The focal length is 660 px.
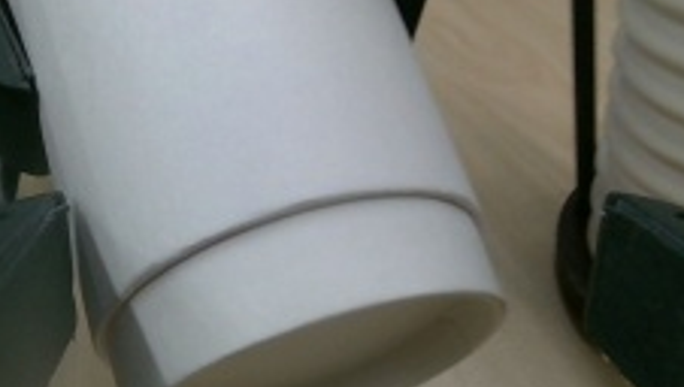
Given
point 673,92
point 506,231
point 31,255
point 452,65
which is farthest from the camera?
point 452,65

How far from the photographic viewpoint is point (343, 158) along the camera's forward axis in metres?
0.085

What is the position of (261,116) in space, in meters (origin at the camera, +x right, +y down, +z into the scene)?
(-0.011, -0.010, 0.086)

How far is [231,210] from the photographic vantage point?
0.267ft

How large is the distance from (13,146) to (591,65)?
0.160 metres

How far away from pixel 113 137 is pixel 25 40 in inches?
1.21

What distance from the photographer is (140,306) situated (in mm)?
85

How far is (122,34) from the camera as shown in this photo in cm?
8.9

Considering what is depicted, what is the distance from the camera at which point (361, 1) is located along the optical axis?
0.335 ft

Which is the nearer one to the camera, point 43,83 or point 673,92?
point 43,83

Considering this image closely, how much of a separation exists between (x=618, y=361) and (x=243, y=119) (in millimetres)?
64

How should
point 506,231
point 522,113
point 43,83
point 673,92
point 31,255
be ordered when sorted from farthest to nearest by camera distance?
point 522,113
point 506,231
point 673,92
point 43,83
point 31,255

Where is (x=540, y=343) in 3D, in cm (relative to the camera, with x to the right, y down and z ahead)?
(5.9, 4.5, 20.5)

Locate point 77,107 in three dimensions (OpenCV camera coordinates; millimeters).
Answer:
(-39, -13, 92)

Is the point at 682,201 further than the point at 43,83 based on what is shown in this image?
Yes

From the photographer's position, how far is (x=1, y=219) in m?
0.081

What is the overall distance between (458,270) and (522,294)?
141 millimetres

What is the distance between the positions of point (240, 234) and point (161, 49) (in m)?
0.028

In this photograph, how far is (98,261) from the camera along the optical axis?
0.289 feet

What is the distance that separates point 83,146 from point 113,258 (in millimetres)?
18

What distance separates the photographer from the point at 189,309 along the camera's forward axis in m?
0.081

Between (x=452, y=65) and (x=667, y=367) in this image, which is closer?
(x=667, y=367)

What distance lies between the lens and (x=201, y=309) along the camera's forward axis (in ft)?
0.264
